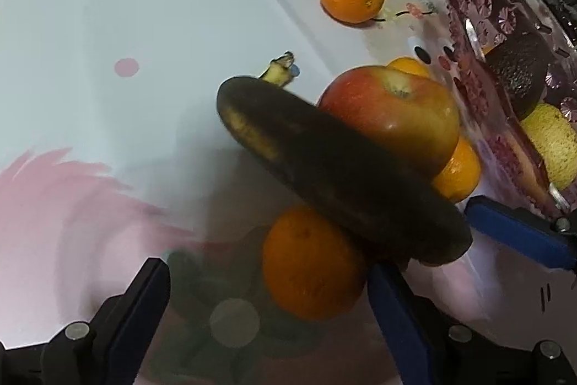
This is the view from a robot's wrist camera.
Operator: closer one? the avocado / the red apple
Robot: The red apple.
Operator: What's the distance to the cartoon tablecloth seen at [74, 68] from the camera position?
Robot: About 14.5 centimeters.
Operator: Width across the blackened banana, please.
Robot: About 3.0 centimeters.
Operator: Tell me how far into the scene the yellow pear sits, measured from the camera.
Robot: About 18.5 centimeters.
